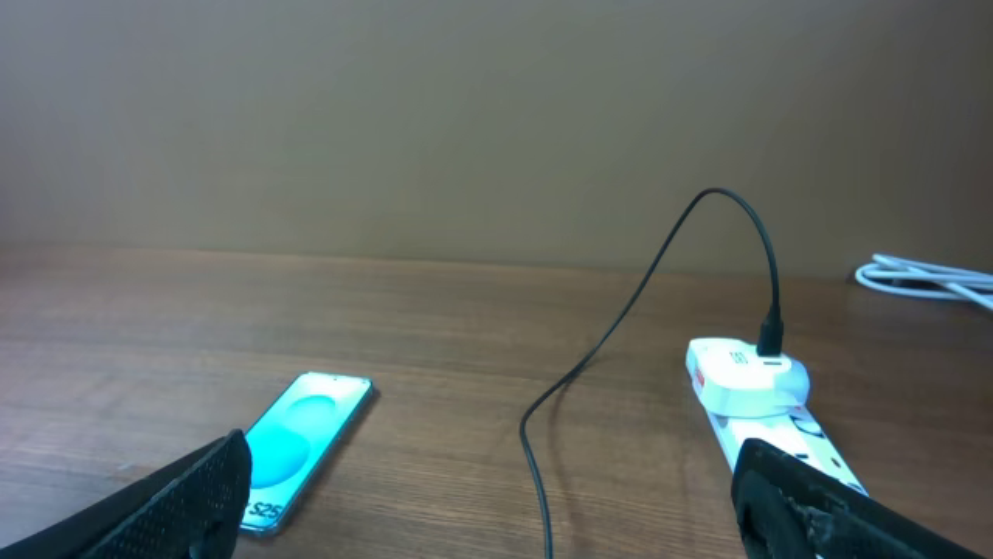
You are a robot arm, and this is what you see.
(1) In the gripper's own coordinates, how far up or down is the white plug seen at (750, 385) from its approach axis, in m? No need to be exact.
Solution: You'd move 0.13 metres down.
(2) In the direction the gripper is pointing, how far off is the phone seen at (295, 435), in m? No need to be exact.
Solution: About 0.21 metres along the axis.
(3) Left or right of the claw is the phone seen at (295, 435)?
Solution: Looks like left.
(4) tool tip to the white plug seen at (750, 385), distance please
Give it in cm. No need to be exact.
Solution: About 29 centimetres straight-line.
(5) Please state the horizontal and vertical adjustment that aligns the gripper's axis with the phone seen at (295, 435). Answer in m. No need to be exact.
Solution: It's 0.14 metres left and 0.18 metres down in the gripper's frame.
